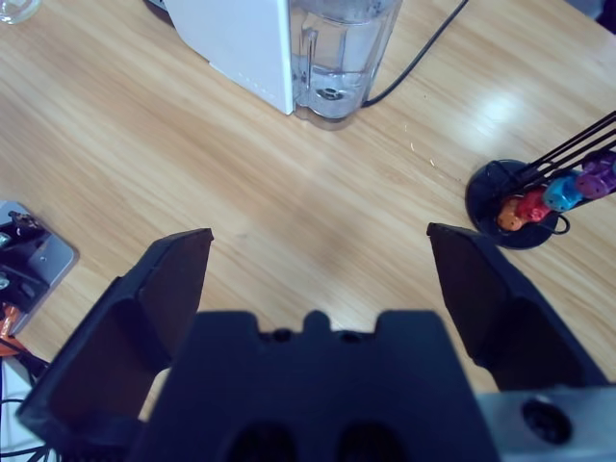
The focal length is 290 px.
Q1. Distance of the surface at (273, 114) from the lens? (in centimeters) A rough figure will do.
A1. 35 centimeters.

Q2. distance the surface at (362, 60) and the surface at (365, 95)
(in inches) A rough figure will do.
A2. 3 inches.

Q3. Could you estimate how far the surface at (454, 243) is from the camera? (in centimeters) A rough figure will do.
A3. 10 centimeters.

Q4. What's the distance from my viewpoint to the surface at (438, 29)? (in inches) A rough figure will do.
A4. 15 inches.

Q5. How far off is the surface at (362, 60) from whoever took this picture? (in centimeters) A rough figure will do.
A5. 26 centimeters.

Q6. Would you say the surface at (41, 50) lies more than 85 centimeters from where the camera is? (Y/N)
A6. N.

